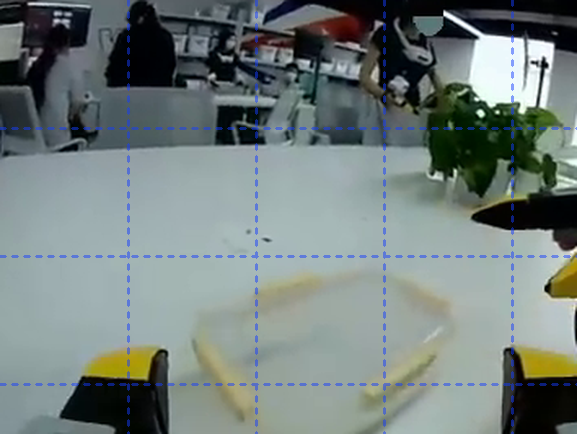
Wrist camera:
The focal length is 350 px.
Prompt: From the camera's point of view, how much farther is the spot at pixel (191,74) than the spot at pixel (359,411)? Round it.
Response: about 464 centimetres

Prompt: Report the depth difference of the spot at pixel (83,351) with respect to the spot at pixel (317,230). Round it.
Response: about -29 centimetres

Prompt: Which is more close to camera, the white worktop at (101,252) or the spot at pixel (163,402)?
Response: the spot at pixel (163,402)

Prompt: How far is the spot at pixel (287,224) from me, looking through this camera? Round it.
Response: about 54 centimetres

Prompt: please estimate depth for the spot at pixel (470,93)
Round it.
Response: about 74 centimetres

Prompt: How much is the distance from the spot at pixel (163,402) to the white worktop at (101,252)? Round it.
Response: about 36 centimetres

